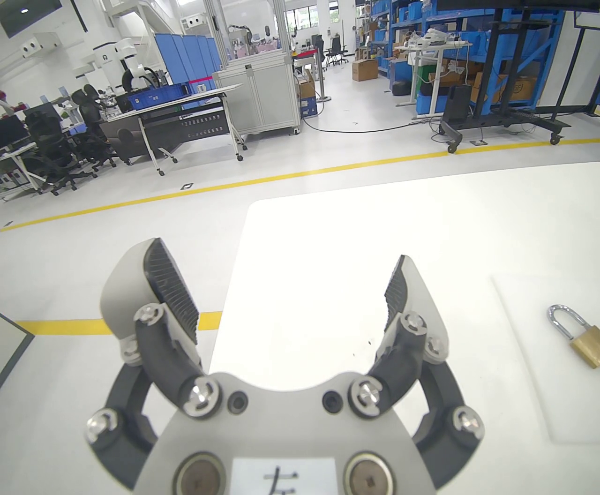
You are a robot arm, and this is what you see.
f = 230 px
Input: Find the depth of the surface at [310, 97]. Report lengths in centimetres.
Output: 351.1
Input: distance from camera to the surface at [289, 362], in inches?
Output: 10.7
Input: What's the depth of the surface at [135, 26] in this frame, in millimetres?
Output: 4582
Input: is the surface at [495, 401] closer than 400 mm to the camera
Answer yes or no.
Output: yes
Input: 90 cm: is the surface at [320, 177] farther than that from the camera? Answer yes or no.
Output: yes
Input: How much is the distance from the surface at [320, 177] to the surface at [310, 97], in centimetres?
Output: 219.8
